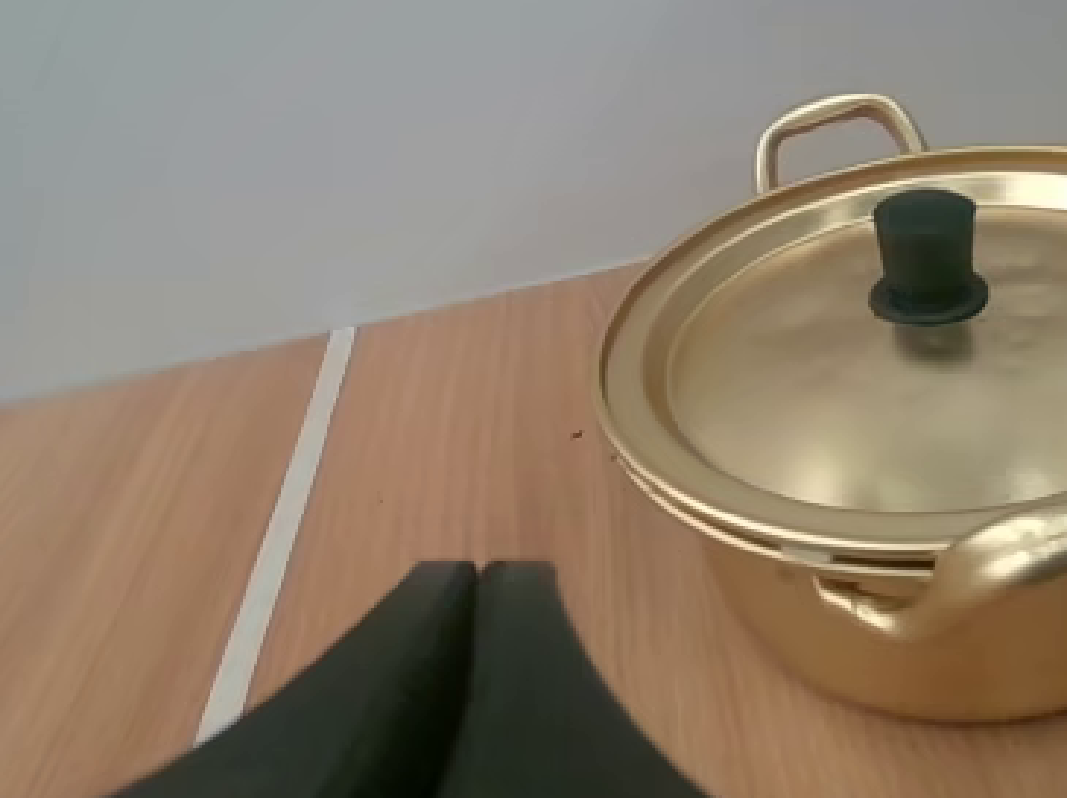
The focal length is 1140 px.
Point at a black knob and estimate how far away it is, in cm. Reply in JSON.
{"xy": [931, 285], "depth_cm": 26.4}
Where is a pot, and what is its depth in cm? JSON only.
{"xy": [971, 401], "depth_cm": 24.1}
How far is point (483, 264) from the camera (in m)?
0.494
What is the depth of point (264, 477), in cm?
42.2
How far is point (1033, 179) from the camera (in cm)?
31.6
